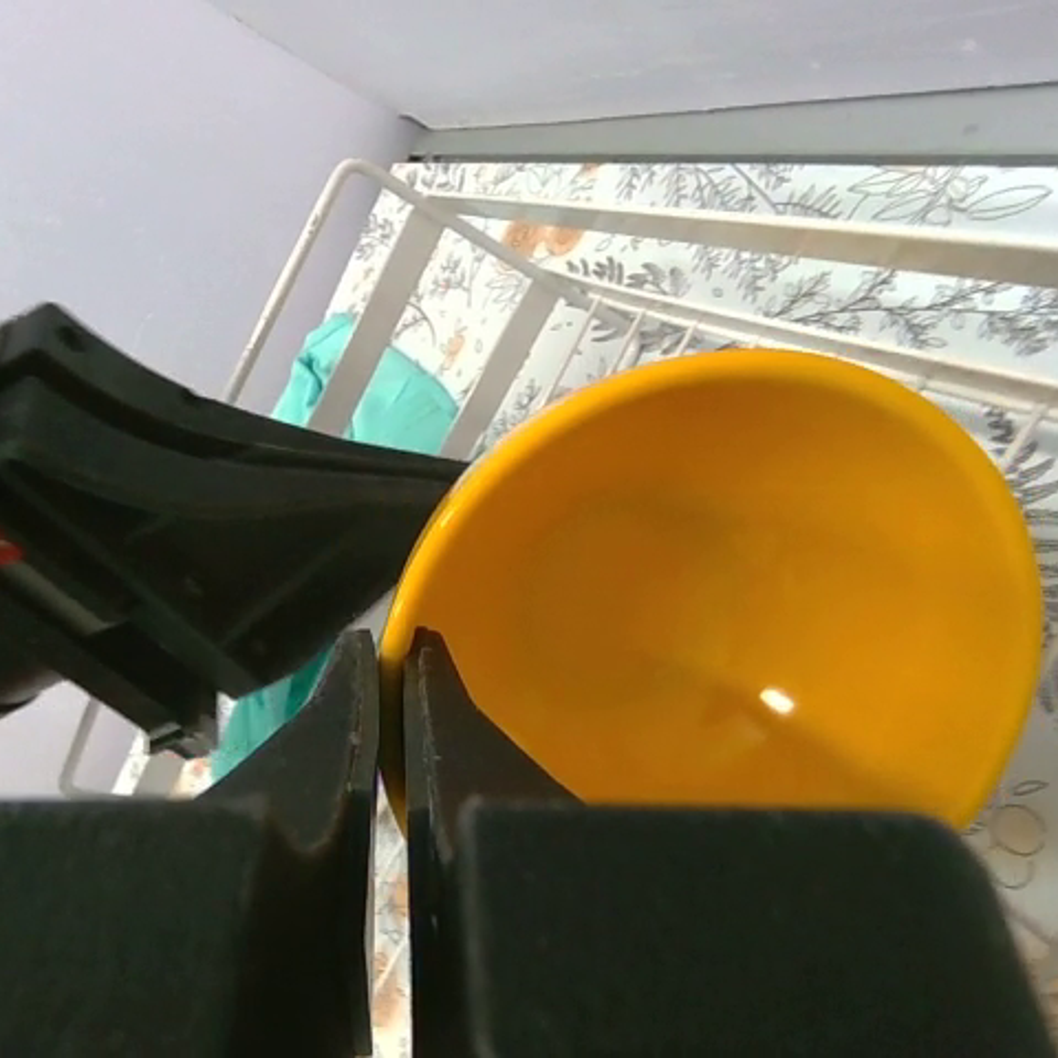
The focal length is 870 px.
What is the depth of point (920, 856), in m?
0.033
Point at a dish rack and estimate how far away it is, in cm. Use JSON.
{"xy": [673, 329], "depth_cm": 32.7}
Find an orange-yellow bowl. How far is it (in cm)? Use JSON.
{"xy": [737, 578], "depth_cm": 16.9}
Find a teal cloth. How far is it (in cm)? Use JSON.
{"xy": [402, 402], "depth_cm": 47.5}
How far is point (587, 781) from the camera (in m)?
0.173
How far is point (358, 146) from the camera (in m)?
0.668
